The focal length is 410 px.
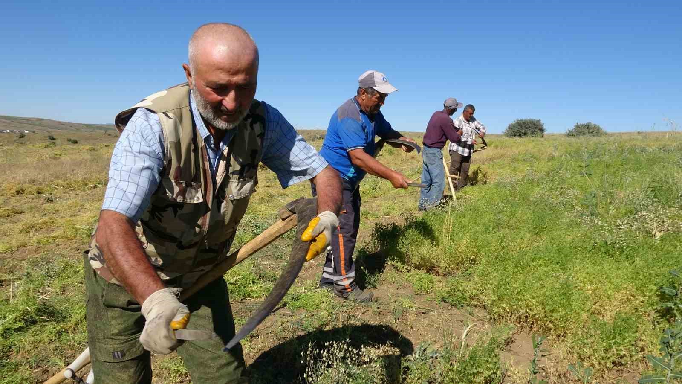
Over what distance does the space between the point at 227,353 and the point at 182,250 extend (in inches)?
22.6

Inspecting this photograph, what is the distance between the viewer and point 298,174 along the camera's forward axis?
7.73 feet

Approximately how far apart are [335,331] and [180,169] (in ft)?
7.62

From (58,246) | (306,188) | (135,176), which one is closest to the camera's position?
(135,176)

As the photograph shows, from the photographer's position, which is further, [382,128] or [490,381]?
[382,128]

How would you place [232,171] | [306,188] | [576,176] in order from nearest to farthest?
1. [232,171]
2. [576,176]
3. [306,188]

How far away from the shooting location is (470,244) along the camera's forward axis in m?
4.71

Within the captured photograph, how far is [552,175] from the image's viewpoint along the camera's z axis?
30.0 feet

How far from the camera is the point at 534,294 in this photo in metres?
3.50

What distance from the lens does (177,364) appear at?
316 centimetres

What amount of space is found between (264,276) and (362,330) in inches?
64.8

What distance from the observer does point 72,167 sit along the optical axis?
41.4 feet

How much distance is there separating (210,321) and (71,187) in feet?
33.8

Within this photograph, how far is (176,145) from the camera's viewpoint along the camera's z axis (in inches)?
68.7

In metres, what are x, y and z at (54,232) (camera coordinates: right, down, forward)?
(-4.61, 0.65, 6.58)

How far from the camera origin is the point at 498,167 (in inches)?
481

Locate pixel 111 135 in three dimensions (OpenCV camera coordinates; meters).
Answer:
(-37.24, -9.15, 66.12)

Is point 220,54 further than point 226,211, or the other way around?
point 226,211

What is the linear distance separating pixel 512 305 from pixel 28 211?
8.79 m

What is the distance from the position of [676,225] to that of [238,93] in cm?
516

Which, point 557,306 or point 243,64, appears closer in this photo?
point 243,64

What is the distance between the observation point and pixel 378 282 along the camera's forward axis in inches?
187

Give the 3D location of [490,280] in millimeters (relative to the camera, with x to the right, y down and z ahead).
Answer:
(1448, 853, 3957)
